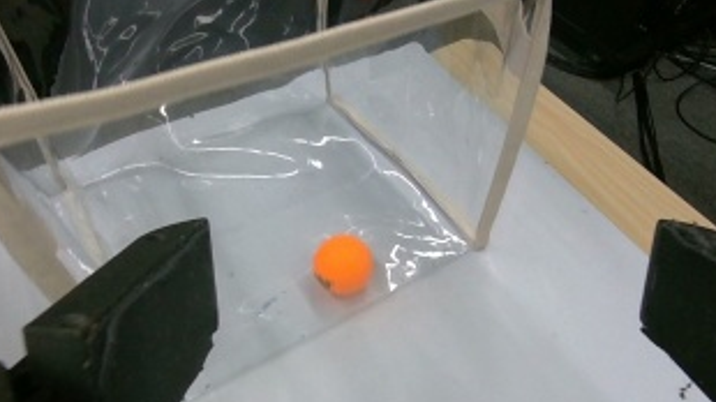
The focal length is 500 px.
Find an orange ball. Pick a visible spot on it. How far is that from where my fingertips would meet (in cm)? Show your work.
Where the fingertips would meet: at (426, 241), depth ≈ 11.2 cm
Orange ball: at (342, 259), depth ≈ 32.8 cm
Ahead = object depth - fingertip depth = 32.8 - 11.2 = 21.6 cm
Right of the fingertips ≈ -3.8 cm
Down from the fingertips ≈ 2.5 cm
Distance = √(ahead² + right² + down²) = √(21.6² + (-3.8)² + 2.5²) = 22.1 cm
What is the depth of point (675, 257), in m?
0.08
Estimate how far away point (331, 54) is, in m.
0.18
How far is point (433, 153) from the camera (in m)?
0.43
